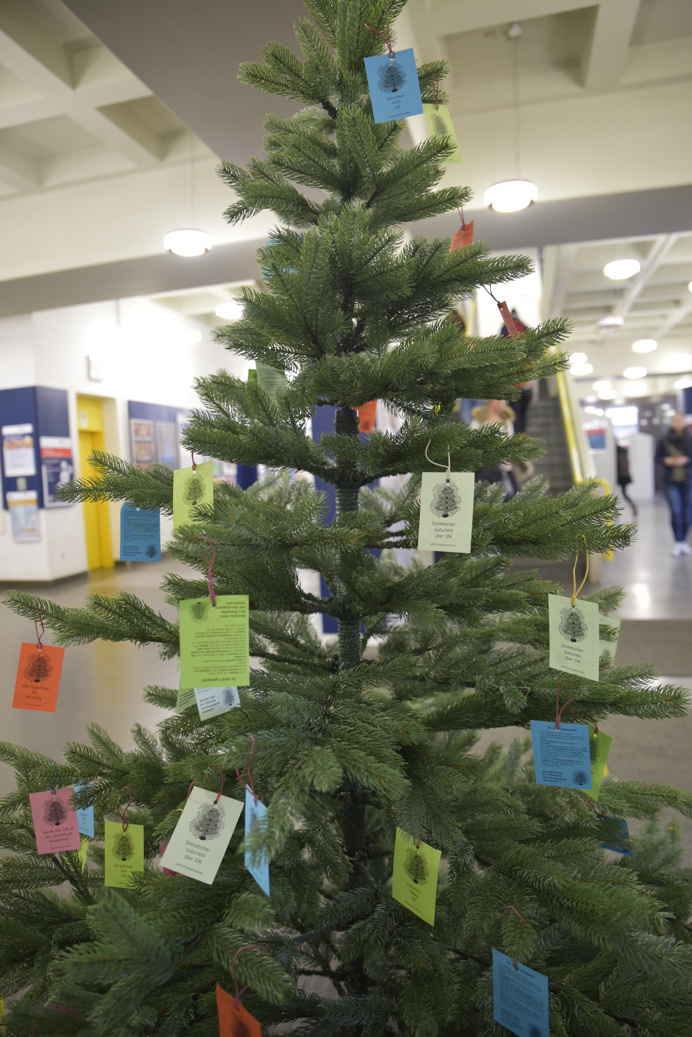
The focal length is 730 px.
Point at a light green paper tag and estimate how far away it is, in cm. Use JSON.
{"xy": [415, 876], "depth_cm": 88.5}
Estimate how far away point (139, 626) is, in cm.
94.7
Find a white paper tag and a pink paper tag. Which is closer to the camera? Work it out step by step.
White paper tag: at (202, 835), depth ≈ 78.4 cm
Pink paper tag: at (54, 821), depth ≈ 102.0 cm
Compare the depths: 78.4 < 102.0
Closer: white paper tag
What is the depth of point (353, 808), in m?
1.11
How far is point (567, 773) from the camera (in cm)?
88.7
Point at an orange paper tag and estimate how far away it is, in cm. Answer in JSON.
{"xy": [37, 677], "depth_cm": 104.3}
